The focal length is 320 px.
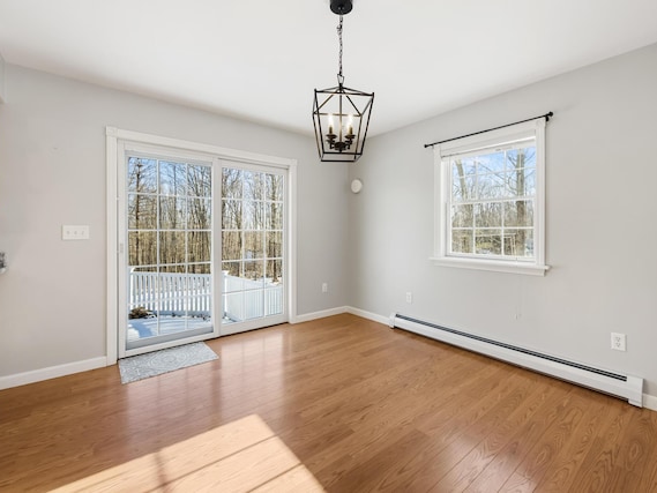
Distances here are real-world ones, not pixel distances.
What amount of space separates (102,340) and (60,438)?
1155 millimetres

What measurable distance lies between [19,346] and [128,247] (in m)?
1.09

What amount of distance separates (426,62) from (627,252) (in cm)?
209

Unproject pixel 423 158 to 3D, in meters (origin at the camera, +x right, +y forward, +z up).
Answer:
(1.13, 3.68, 1.04)

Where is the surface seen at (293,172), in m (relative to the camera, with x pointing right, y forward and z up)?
(-0.45, 4.17, 0.97)

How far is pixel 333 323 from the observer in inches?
166

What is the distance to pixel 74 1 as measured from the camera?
6.26 feet

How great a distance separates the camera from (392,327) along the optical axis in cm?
400

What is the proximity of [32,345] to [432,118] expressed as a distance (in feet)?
14.3

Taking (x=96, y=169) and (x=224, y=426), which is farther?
(x=96, y=169)

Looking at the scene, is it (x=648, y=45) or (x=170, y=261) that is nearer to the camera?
(x=648, y=45)

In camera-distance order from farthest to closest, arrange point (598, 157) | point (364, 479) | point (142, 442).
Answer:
point (598, 157), point (142, 442), point (364, 479)

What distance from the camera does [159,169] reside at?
11.0 ft

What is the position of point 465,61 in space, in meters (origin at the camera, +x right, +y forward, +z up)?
(1.08, 2.43, 1.45)

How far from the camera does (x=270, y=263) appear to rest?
4.16 meters

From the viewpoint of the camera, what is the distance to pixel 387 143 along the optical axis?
4.13 metres

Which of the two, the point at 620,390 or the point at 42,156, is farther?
the point at 42,156

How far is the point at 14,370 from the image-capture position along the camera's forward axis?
262cm

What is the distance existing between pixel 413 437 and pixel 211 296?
2.62 meters

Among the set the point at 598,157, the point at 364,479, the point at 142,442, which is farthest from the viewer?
the point at 598,157

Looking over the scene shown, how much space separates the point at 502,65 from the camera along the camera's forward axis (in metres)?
2.46

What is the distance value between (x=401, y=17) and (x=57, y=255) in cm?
323

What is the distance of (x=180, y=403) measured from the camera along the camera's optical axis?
7.63 ft
